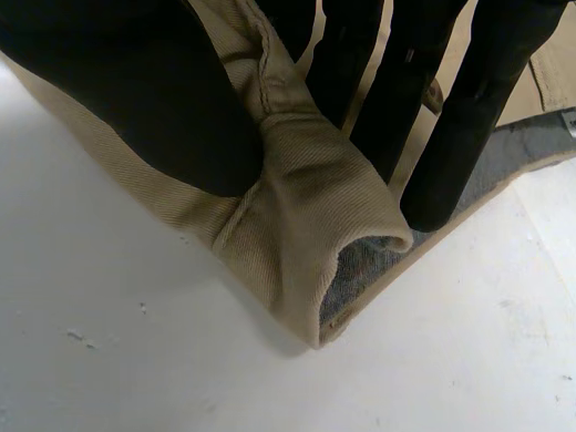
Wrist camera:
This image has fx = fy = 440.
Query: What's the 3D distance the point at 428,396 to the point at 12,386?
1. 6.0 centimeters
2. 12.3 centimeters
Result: 2.
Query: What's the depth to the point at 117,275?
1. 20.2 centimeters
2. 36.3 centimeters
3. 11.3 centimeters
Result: 3.
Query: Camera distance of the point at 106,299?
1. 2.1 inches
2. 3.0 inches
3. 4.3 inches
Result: 3.
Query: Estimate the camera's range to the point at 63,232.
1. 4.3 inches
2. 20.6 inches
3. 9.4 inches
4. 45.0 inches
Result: 1.
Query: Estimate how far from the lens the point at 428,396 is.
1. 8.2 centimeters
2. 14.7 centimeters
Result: 2.
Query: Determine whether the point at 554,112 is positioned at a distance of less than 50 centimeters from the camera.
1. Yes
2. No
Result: 1.
